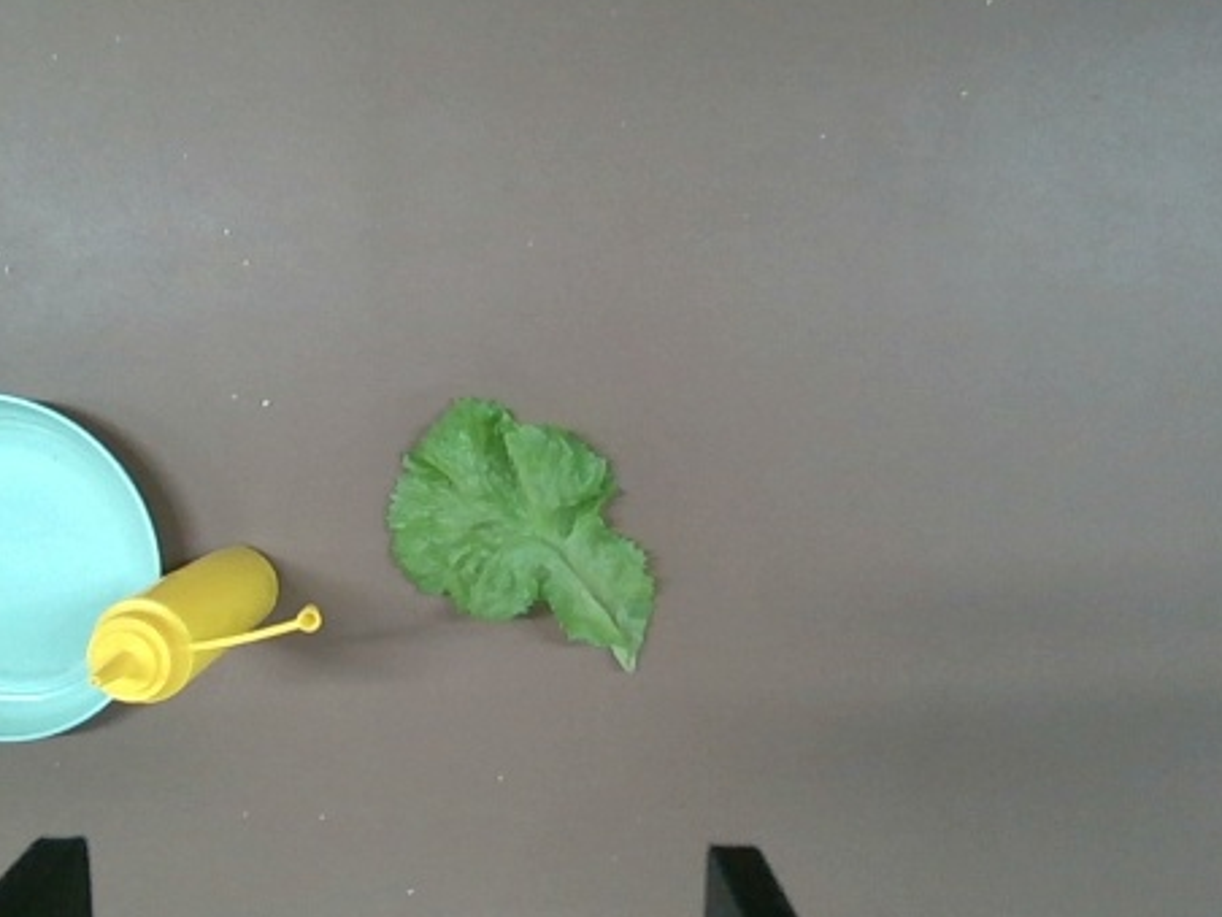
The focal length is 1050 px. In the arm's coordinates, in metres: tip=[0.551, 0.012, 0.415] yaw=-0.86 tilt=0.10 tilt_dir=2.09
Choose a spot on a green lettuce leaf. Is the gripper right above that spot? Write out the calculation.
Green lettuce leaf: pixel (498, 526)
Where the gripper would land: (521, 526)
Offset right in the image ≈ -0.012 m
Offset up in the image ≈ 0.000 m
Image right, in the arm's axes = (cos(yaw), sin(yaw)) = (cos(-0.86), sin(-0.86)) = (0.652, -0.758)
Image up, in the arm's axes = (-sin(yaw), cos(yaw)) = (0.758, 0.652)
Move = offset right × image right + offset up × image up = -0.012 × (0.652, -0.758) + 0.000 × (0.758, 0.652) = (-0.008, 0.009) m
Target = tip + move = (0.551, 0.012) + (-0.008, 0.009) = (0.543, 0.021) m
Length of the move = √((-0.008)² + 0.009²) = 0.012 m
Lined up (within 0.02 m)? 0.012 < 0.02, so yes
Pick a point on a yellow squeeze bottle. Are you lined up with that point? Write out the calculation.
Yellow squeeze bottle: pixel (155, 639)
Where the gripper would land: (521, 526)
Offset right in the image ≈ -0.150 m
Offset up in the image ≈ -0.030 m
Image right, in the arm's axes = (cos(yaw), sin(yaw)) = (cos(-0.86), sin(-0.86)) = (0.652, -0.758)
Image up, in the arm's axes = (-sin(yaw), cos(yaw)) = (0.758, 0.652)
Move = offset right × image right + offset up × image up = -0.150 × (0.652, -0.758) + (-0.030) × (0.758, 0.652) = (-0.121, 0.094) m
Target = tip + move = (0.551, 0.012) + (-0.121, 0.094) = (0.430, 0.106) m
Length of the move = √((-0.121)² + 0.094²) = 0.153 m
Lined up (within 0.02 m)? 0.153 ≥ 0.02, so no
